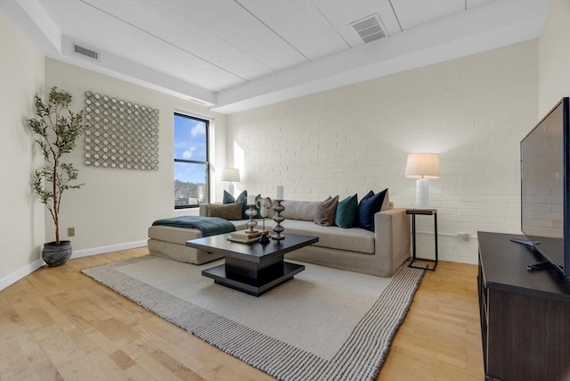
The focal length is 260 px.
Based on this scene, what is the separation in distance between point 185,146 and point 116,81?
1451 millimetres

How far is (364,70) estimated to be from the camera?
336 centimetres

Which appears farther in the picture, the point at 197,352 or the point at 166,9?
the point at 166,9

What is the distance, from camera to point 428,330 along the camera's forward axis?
5.36 ft

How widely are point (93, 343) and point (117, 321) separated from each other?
0.25 m

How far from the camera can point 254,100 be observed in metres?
4.52

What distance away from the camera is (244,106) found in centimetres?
488

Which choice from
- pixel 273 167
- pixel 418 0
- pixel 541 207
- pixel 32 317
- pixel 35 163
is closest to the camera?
pixel 541 207

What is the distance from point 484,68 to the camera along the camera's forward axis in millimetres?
2908

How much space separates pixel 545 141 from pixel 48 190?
463 cm

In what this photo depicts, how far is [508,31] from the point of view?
253 centimetres

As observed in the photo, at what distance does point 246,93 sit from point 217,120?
1.10 m

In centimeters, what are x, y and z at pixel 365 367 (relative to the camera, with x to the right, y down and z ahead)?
(40, 88, 129)

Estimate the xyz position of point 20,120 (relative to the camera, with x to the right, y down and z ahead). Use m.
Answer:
(-2.70, -0.72, 2.64)

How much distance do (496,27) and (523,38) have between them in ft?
1.52

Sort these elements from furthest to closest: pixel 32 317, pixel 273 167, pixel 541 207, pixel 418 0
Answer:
pixel 273 167, pixel 418 0, pixel 32 317, pixel 541 207

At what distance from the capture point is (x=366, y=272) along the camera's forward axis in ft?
8.66

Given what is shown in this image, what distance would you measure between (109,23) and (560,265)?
4.09 m

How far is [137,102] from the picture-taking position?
3963 millimetres

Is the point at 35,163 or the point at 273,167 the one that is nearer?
the point at 35,163

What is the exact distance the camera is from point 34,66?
287 cm

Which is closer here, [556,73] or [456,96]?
[556,73]

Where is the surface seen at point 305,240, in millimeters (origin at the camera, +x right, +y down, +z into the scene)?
(195, 485, 2506)
